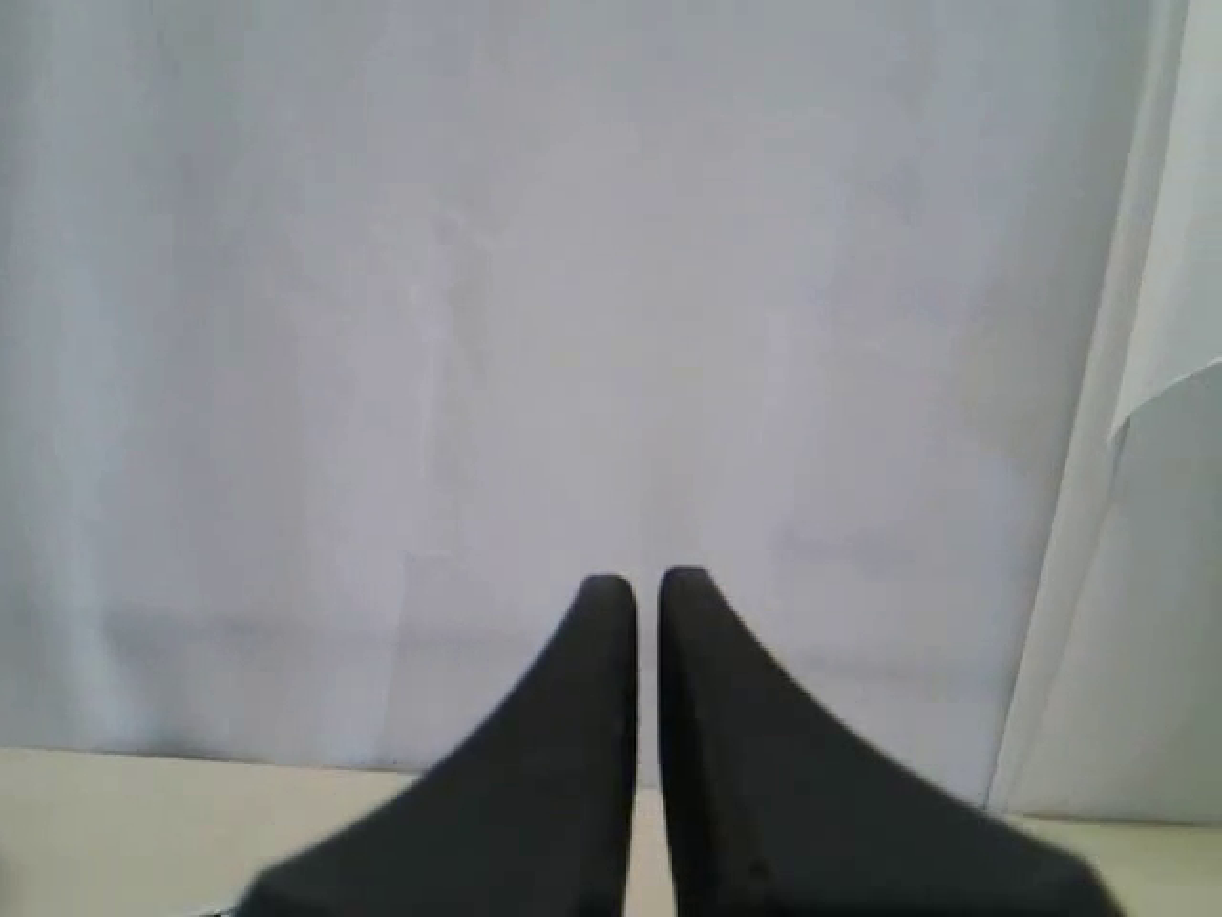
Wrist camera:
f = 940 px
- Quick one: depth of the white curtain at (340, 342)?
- 69.1cm
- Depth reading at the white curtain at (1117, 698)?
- 70.5cm
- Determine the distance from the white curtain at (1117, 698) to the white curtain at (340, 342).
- 63.2cm
